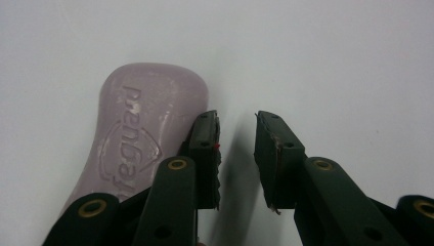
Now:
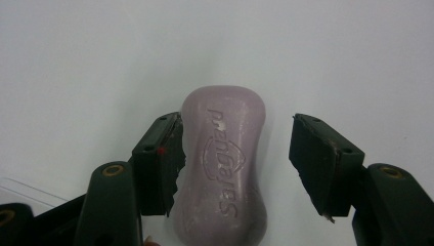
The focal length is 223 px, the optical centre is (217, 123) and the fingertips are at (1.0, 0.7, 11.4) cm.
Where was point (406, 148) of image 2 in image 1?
[377, 143]
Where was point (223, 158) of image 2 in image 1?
[128, 150]
